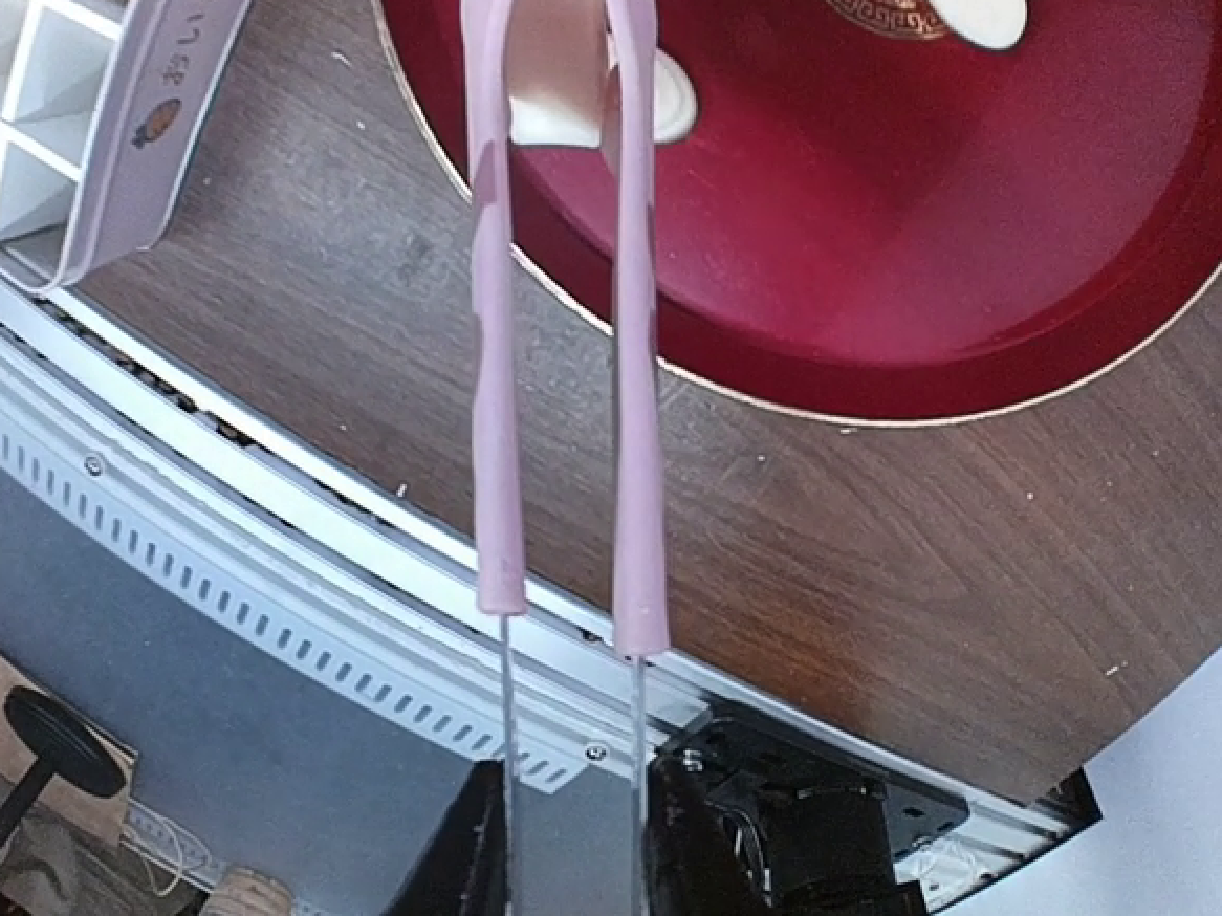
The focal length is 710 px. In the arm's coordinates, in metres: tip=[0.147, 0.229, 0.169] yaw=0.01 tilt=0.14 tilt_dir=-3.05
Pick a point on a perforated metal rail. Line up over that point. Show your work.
Perforated metal rail: at (202, 541)
Going straight down, the gripper lands at: (637, 375)
Gap right in the picture ≈ -0.194 m
Gap up in the picture ≈ -0.086 m
Picture right, in the arm's axes = (cos(yaw), sin(yaw)) = (cos(0.01), sin(0.01)) = (1.000, 0.010)
Picture up, in the arm's axes = (-sin(yaw), cos(yaw)) = (-0.010, 1.000)
Move = gap right × picture right + gap up × picture up = -0.194 × (1.000, 0.010) + (-0.086) × (-0.010, 1.000) = (-0.193, -0.088) m
Target = tip + move = (0.147, 0.229) + (-0.193, -0.088) = (-0.046, 0.141) m
Length of the move = √((-0.193)² + (-0.088)²) = 0.212 m
Lined up before moving (within 0.02 m)? 0.212 ≥ 0.02, so no
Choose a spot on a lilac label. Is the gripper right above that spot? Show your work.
Lilac label: at (181, 36)
Going straight down, the gripper lands at: (637, 375)
Gap right in the picture ≈ -0.132 m
Gap up in the picture ≈ 0.119 m
Picture right, in the arm's axes = (cos(yaw), sin(yaw)) = (cos(0.01), sin(0.01)) = (1.000, 0.010)
Picture up, in the arm's axes = (-sin(yaw), cos(yaw)) = (-0.010, 1.000)
Move = gap right × picture right + gap up × picture up = -0.132 × (1.000, 0.010) + 0.119 × (-0.010, 1.000) = (-0.133, 0.118) m
Target = tip + move = (0.147, 0.229) + (-0.133, 0.118) = (0.014, 0.347) m
Length of the move = √((-0.133)² + 0.118²) = 0.178 m
Lined up (within 0.02 m)? 0.178 ≥ 0.02, so no
